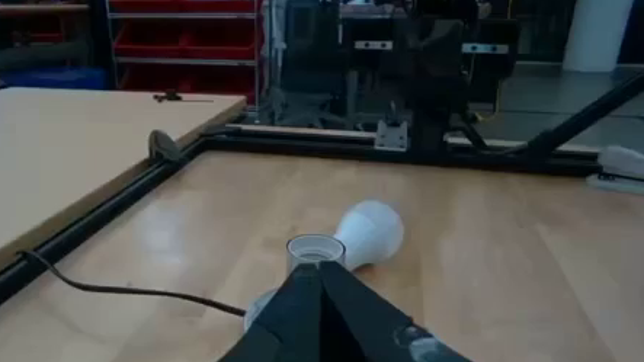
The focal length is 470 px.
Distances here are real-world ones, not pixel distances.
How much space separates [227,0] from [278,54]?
0.620 meters

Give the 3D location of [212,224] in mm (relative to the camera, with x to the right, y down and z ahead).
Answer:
(-123, 49, 518)

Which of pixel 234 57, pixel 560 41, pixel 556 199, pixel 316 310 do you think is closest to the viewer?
pixel 316 310

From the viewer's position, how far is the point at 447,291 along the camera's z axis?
41.8 cm

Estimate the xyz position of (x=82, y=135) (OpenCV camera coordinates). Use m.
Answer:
(-0.442, -0.084, 0.831)

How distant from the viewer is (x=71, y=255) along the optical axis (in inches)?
17.22

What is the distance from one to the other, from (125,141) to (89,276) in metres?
0.445

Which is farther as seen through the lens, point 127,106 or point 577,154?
point 127,106

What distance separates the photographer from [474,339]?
361 millimetres

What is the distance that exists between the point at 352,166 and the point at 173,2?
3.345 metres

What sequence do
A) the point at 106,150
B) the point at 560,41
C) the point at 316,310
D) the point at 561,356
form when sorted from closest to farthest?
the point at 316,310 → the point at 561,356 → the point at 106,150 → the point at 560,41

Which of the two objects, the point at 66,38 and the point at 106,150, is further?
the point at 66,38

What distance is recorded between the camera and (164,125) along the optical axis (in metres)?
0.917

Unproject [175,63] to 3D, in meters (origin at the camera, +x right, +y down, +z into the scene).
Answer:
(-1.167, -0.932, 3.673)

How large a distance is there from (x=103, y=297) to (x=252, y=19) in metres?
3.499

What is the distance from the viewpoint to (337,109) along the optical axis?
12.831 feet

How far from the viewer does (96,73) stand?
3.272 m

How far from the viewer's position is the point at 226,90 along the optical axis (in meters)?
3.784

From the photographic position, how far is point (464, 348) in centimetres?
35.1

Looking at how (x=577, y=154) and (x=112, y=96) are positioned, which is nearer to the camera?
(x=577, y=154)

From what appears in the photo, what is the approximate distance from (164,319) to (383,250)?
7.98 inches

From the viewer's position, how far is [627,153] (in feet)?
2.200

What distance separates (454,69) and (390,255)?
0.242 m
